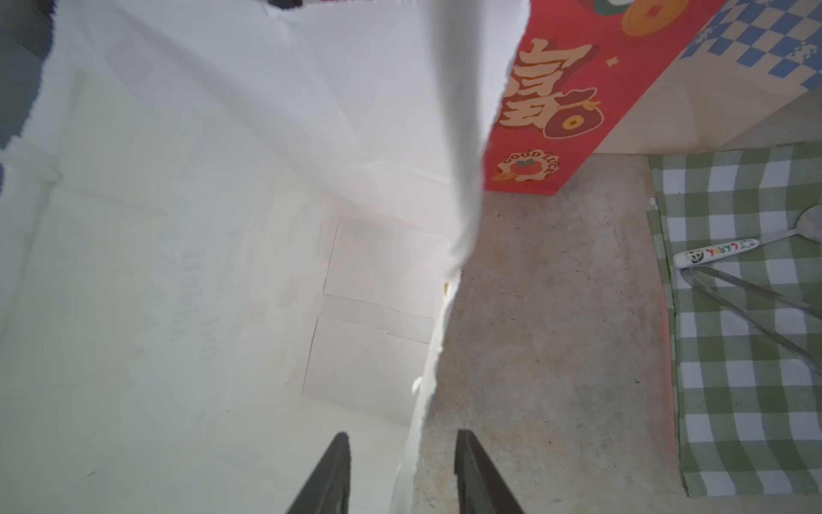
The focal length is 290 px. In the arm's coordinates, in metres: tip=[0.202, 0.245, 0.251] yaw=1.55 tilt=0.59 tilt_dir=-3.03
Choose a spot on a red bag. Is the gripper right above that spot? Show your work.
Red bag: at (597, 49)
Spot straight below the gripper: (427, 348)
Error right in the picture ≈ 0.101 m
Error up in the picture ≈ 0.177 m
Picture right, in the arm's axes = (cos(yaw), sin(yaw)) = (cos(1.55), sin(1.55)) = (0.021, 1.000)
Picture up, in the arm's axes = (-sin(yaw), cos(yaw)) = (-1.000, 0.021)
Move = error right * picture right + error up * picture up = 0.101 * (0.021, 1.000) + 0.177 * (-1.000, 0.021) = (-0.175, 0.105) m
New position = tip + move = (0.202, 0.245) + (-0.175, 0.105) = (0.027, 0.350) m
Distance to move = sqrt((-0.175)^2 + 0.105^2) = 0.204 m
Lined up (within 0.02 m)? 0.204 >= 0.02, so no
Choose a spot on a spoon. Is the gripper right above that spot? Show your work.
Spoon: at (695, 255)
Spot straight below the gripper: (427, 348)
Error right in the picture ≈ 0.276 m
Error up in the picture ≈ 0.095 m
Picture right, in the arm's axes = (cos(yaw), sin(yaw)) = (cos(1.55), sin(1.55)) = (0.021, 1.000)
Picture up, in the arm's axes = (-sin(yaw), cos(yaw)) = (-1.000, 0.021)
Move = error right * picture right + error up * picture up = 0.276 * (0.021, 1.000) + 0.095 * (-1.000, 0.021) = (-0.089, 0.278) m
New position = tip + move = (0.202, 0.245) + (-0.089, 0.278) = (0.113, 0.523) m
Distance to move = sqrt((-0.089)^2 + 0.278^2) = 0.292 m
Lined up (within 0.02 m)? 0.292 >= 0.02, so no
